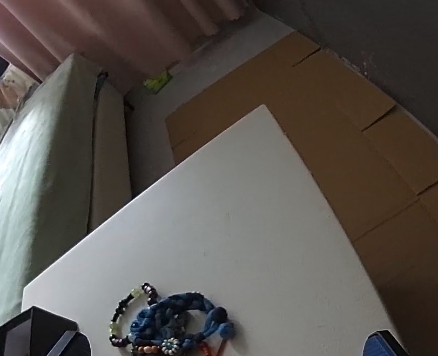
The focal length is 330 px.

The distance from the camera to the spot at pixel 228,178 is 30 cm.
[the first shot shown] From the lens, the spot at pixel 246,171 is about 29 cm away.
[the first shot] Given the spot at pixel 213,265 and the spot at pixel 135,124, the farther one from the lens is the spot at pixel 135,124.
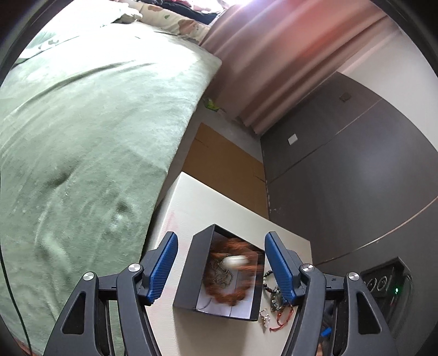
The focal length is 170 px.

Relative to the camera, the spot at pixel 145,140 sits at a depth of 29 cm.
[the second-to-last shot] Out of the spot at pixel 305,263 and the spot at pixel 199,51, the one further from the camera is the spot at pixel 199,51.
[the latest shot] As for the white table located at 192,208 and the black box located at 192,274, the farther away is the white table.
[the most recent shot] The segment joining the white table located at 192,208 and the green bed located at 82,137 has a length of 23 cm.
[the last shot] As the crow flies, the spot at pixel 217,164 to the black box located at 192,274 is 96 cm.
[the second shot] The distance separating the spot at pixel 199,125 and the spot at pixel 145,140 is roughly 100 cm.
